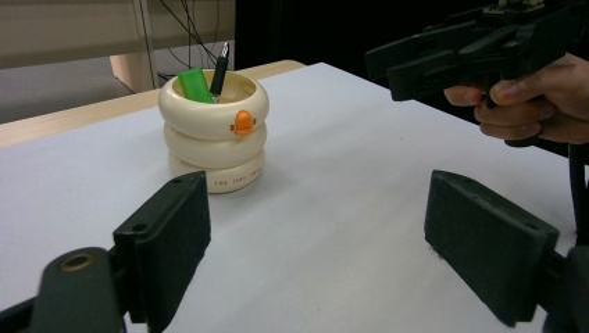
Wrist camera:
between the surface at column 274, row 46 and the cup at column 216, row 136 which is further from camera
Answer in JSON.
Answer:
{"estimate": "surface at column 274, row 46"}
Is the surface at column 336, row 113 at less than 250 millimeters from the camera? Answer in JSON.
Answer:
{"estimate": false}
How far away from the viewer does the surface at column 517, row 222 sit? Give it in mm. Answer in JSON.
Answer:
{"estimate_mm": 68}
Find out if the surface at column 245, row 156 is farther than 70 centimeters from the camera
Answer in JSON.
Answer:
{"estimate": false}
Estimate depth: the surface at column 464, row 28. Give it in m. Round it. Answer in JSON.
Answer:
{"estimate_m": 0.23}
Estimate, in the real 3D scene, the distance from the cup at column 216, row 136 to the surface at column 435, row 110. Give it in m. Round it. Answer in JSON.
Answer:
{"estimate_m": 0.43}
